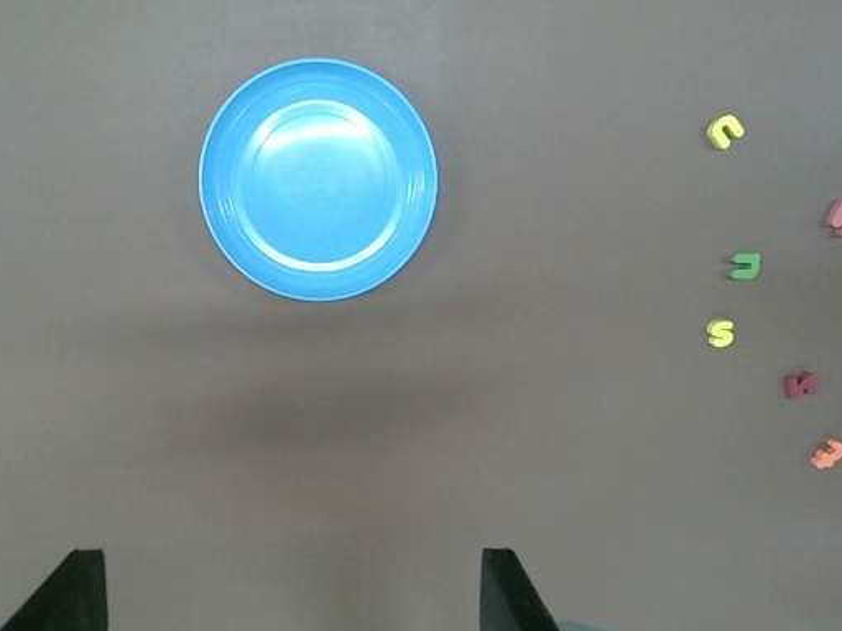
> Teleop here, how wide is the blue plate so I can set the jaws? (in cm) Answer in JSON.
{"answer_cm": 19.6}
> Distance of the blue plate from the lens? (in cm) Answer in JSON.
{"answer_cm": 54.2}
